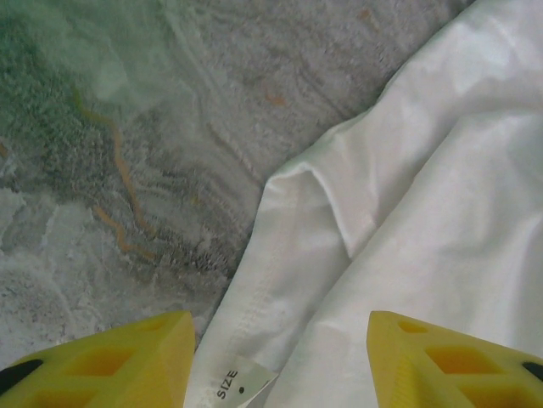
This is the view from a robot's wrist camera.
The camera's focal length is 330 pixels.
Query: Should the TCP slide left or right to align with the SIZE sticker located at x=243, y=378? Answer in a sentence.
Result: With respect to the fingers, the SIZE sticker located at x=243, y=378 is located on the left.
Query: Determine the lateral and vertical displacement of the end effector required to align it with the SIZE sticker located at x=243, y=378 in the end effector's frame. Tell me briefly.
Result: The gripper should go 0.015 m left and 0.057 m down.
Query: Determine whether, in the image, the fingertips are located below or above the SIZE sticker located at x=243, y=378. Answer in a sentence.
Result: In the image, the fingertips are above the SIZE sticker located at x=243, y=378.
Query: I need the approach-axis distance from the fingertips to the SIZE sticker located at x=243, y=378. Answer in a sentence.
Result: Ignoring sideways offset, the SIZE sticker located at x=243, y=378 is ahead of the fingertips along the gripper's pointing direction by 0.028 m.
